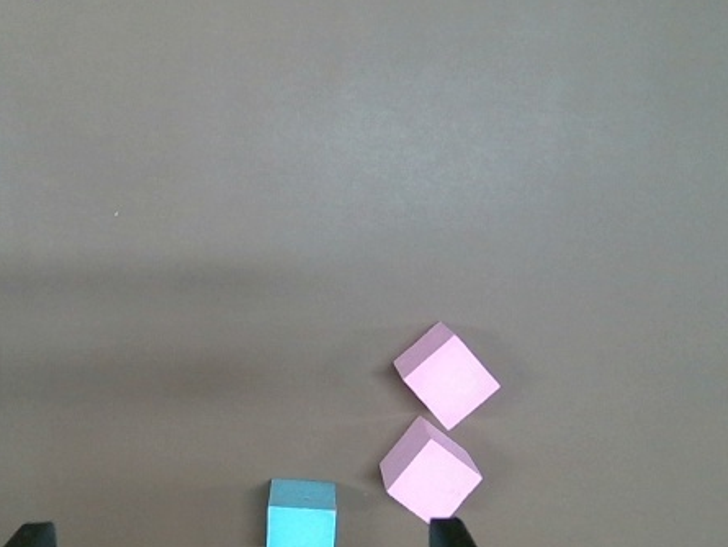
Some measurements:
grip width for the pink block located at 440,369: 7 cm
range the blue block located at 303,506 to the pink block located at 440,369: 17 cm
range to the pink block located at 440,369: 54 cm
